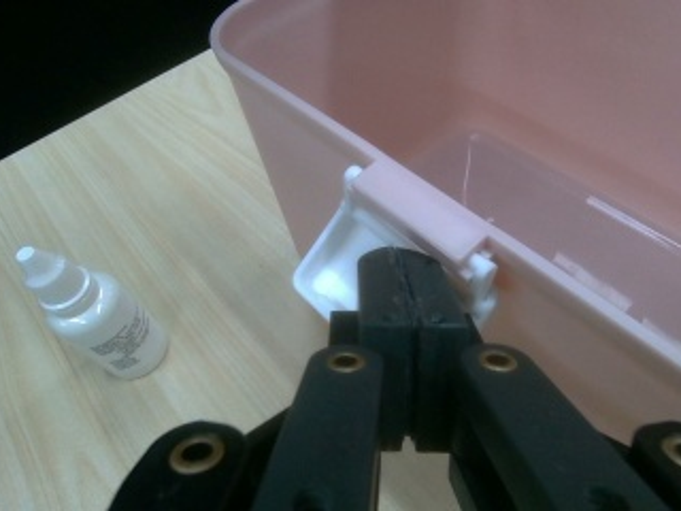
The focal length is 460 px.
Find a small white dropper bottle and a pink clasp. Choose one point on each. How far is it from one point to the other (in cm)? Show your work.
Small white dropper bottle: pixel (92, 314), depth ≈ 18.6 cm
Pink clasp: pixel (420, 209), depth ≈ 9.5 cm
Difference in the image plane ≈ 12.3 cm
Depth difference = 18.6 - 9.5 = 9.1 cm
Total distance = √(difference in the image plane² + depth difference²) = √(12.3² + 9.1²) = 15.3 cm
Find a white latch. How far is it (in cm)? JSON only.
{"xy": [339, 273], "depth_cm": 10.5}
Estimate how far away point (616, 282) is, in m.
0.226
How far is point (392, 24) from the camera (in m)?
0.213
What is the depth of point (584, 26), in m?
0.221
